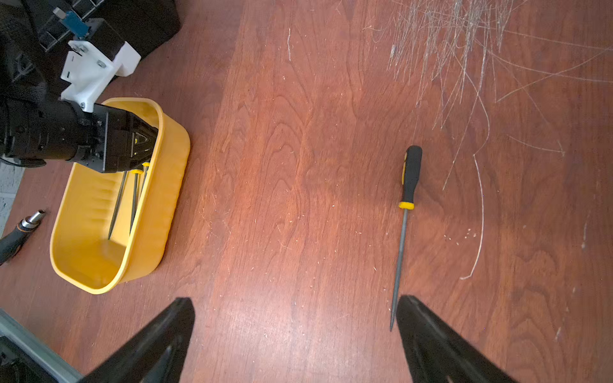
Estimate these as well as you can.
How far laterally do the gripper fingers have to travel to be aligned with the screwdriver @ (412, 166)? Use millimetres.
It comes to 114 millimetres right.

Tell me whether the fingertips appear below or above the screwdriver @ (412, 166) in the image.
In the image, the fingertips are below the screwdriver @ (412, 166).

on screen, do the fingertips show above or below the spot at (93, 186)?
The fingertips appear below the spot at (93, 186) in the photo.

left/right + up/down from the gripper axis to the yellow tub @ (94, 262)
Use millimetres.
It's 309 millimetres left and 153 millimetres down in the gripper's frame.

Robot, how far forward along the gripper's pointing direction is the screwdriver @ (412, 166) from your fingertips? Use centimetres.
About 14.0 centimetres along the axis.

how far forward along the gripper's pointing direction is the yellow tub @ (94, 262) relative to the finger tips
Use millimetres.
180 millimetres from the fingertips.

